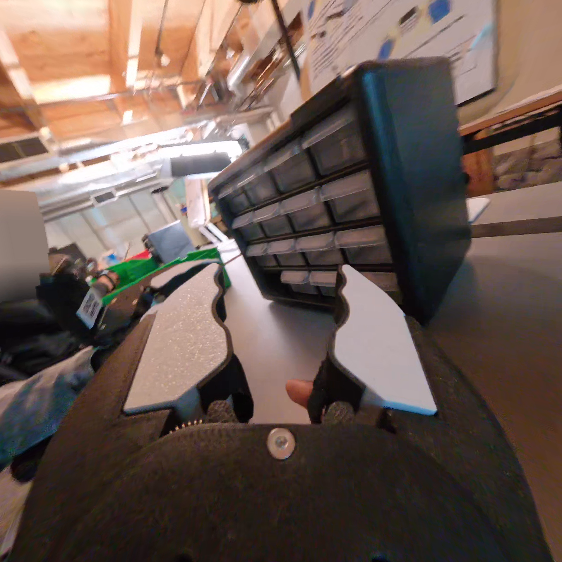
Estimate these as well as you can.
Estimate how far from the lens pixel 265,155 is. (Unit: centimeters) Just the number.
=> 24.5
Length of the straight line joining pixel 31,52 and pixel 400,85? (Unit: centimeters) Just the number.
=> 483.6
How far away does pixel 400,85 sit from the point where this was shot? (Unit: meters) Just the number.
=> 0.165
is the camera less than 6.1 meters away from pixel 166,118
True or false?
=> true
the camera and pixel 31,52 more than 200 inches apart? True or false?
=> false
